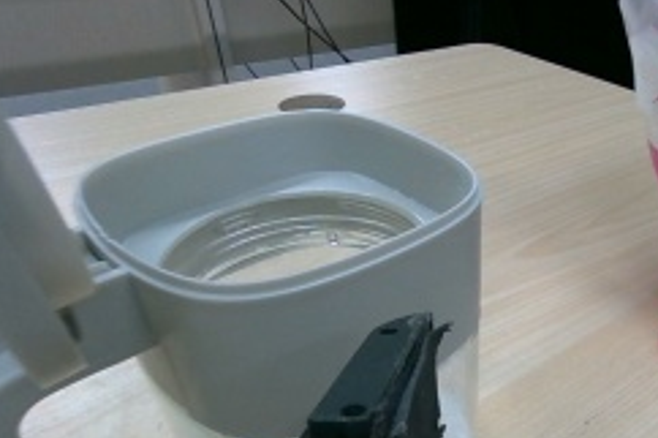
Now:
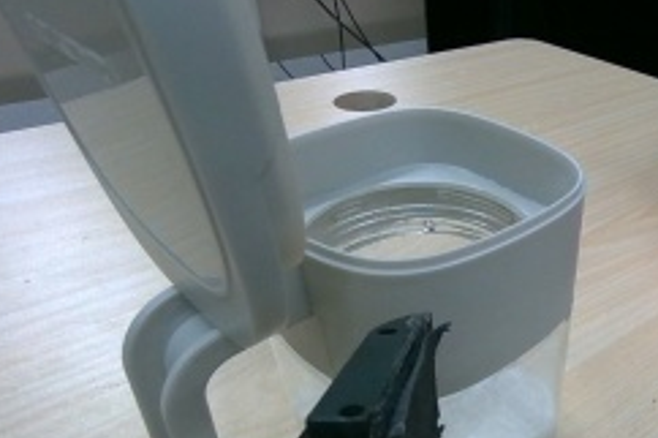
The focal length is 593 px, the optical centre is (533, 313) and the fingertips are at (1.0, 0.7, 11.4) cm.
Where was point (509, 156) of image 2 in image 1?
[407, 162]
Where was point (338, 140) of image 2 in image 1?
[225, 143]
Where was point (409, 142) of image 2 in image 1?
[305, 148]
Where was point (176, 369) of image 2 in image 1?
out of view
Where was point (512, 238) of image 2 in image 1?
[401, 248]
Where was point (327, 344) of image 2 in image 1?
[178, 378]
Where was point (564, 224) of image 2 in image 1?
[460, 233]
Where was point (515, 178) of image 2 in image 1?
[414, 185]
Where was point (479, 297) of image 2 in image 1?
[371, 312]
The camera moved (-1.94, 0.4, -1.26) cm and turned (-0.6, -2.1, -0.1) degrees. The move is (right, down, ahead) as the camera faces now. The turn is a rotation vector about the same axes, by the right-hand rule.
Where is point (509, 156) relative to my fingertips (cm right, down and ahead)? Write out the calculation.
Same point in image 1: (407, 162)
Lens distortion: small
Without the rotation = (407, 162) rotated by (0.6, 2.1, 0.1) degrees = (430, 156)
Disparity in x = 430 - 509 = -79 px
Pixels from centre = 430 - 533 = -103 px
Depth = (focal length * move right - pixels from centre * move ahead) / disparity = (593 * (-1.94) - (-103) * (-1.26)) / (-79) = (-1150.42 - 129.78) / (-79) = -1280.2 / (-79) = 16.2 cm
Right of the camera = (x - centre x) * depth / focal length = (509 - 533) * 16.2 / 593 = -0.7 cm
Down from the camera = (y - centre y) * depth / focal length = (156 - 313) * 16.2 / 593 = -4.3 cm
From the fingertips = (right, down, depth) - fingertips = (-0.7, -4.3, 16.2) - (1.0, 0.7, 11.4) = (-1.7, -5.0, 4.8) cm
If I closed now, would that point be between the fingertips? no
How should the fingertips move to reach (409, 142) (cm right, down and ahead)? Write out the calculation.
Same point in image 1: (305, 148)
Lens distortion: small
Without the rotation = (305, 148) rotated by (0.6, 2.1, 0.1) degrees = (329, 143)
Disparity in x = 329 - 409 = -80 px
Pixels from centre = 329 - 533 = -204 px
Depth = (focal length * move right - pixels from centre * move ahead) / disparity = (593 * (-1.94) - (-204) * (-1.26)) / (-80) = (-1150.42 - 257.04) / (-80) = -1407.46 / (-80) = 17.6 cm
Right of the camera = (x - centre x) * depth / focal length = (409 - 533) * 17.6 / 593 = -3.7 cm
Down from the camera = (y - centre y) * depth / focal length = (142 - 313) * 17.6 / 593 = -5.1 cm
From the fingertips = (right, down, depth) - fingertips = (-3.7, -5.1, 17.6) - (1.0, 0.7, 11.4) = (-4.7, -5.8, 6.2) cm
If I closed now, would that point be between the fingertips? no
